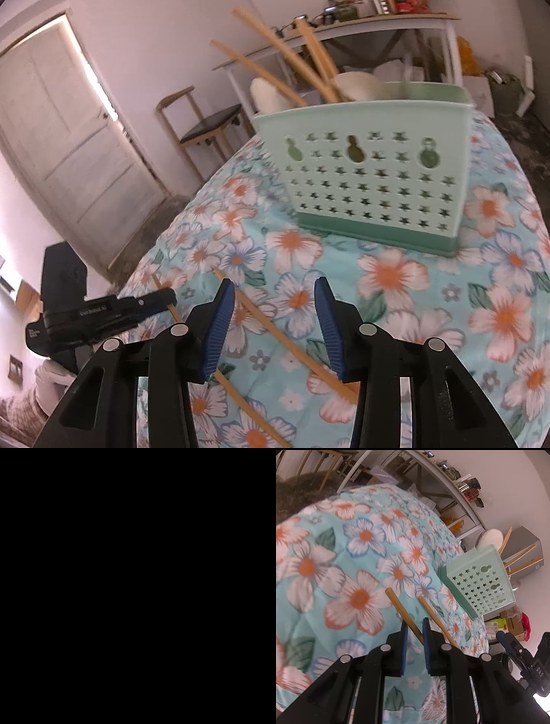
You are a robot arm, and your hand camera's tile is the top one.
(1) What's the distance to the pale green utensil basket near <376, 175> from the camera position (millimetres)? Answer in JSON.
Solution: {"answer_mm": 177}
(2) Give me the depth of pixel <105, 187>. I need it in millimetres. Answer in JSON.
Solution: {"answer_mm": 1383}
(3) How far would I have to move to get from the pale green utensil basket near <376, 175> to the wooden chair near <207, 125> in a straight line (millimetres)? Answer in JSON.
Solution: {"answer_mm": 1420}
